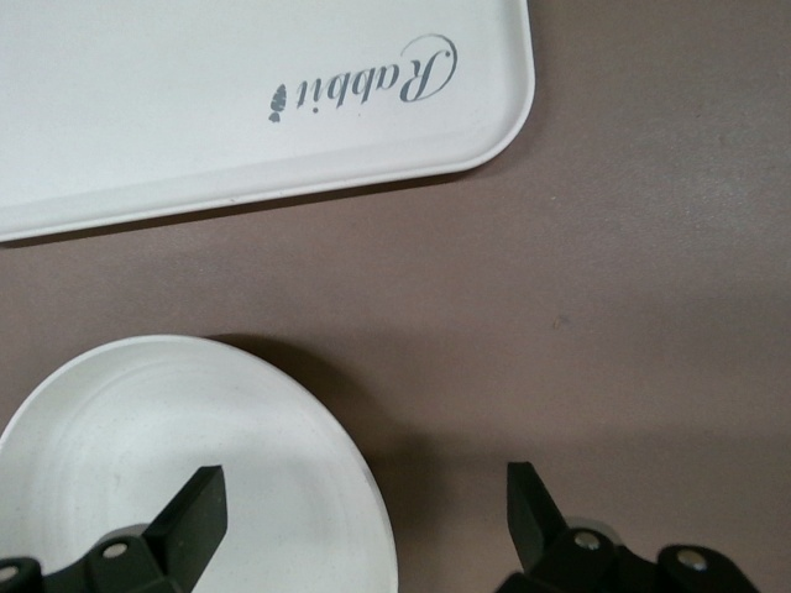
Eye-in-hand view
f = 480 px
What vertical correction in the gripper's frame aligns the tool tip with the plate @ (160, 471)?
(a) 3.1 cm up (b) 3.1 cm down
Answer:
b
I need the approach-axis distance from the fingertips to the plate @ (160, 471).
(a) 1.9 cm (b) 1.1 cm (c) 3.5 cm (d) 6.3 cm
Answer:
d
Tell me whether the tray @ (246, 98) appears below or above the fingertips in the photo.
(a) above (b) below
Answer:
a
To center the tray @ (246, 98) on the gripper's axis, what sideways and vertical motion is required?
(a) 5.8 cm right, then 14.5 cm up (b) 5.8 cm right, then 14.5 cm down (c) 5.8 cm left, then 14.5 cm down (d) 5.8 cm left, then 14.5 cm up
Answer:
d
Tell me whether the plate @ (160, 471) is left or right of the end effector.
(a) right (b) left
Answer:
b
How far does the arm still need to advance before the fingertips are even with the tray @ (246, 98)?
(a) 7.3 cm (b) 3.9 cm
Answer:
a
